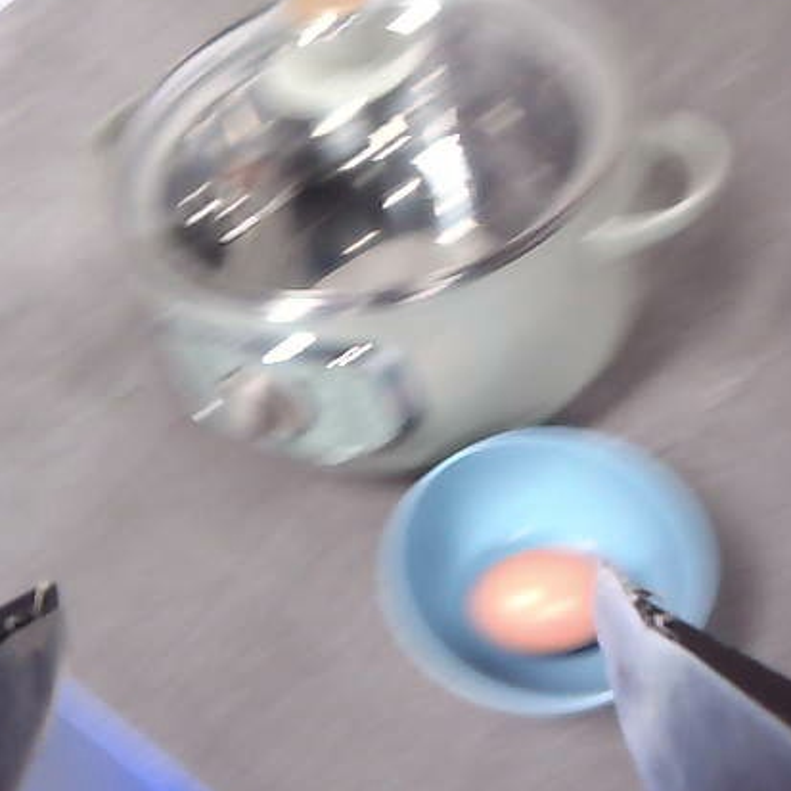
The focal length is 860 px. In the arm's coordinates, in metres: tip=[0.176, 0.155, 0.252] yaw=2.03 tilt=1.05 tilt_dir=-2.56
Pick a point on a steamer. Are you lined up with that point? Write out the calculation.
Steamer: at (380, 234)
Where the gripper would land if it went straight down: below the image
Offset right in the image ≈ -0.016 m
Offset up in the image ≈ 0.353 m
Image right, in the arm's axes = (cos(yaw), sin(yaw)) = (cos(2.03), sin(2.03)) = (-0.443, 0.896)
Image up, in the arm's axes = (-sin(yaw), cos(yaw)) = (-0.896, -0.443)
Move = offset right × image right + offset up × image up = -0.016 × (-0.443, 0.896) + 0.353 × (-0.896, -0.443) = (-0.309, -0.171) m
New position = tip + move = (0.176, 0.155) + (-0.309, -0.171) = (-0.133, -0.016) m
Distance to move = √((-0.309)² + (-0.171)²) = 0.353 m
Lined up (within 0.02 m)? 0.353 ≥ 0.02, so no
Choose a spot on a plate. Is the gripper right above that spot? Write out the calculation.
Plate: at (552, 491)
Where the gripper would land if it went straight down: below the image
Offset right in the image ≈ 0.056 m
Offset up in the image ≈ 0.159 m
Image right, in the arm's axes = (cos(yaw), sin(yaw)) = (cos(2.03), sin(2.03)) = (-0.443, 0.896)
Image up, in the arm's axes = (-sin(yaw), cos(yaw)) = (-0.896, -0.443)
Move = offset right × image right + offset up × image up = 0.056 × (-0.443, 0.896) + 0.159 × (-0.896, -0.443) = (-0.167, -0.020) m
New position = tip + move = (0.176, 0.155) + (-0.167, -0.020) = (0.009, 0.135) m
Distance to move = √((-0.167)² + (-0.020)²) = 0.168 m
Lined up (within 0.02 m)? 0.168 ≥ 0.02, so no
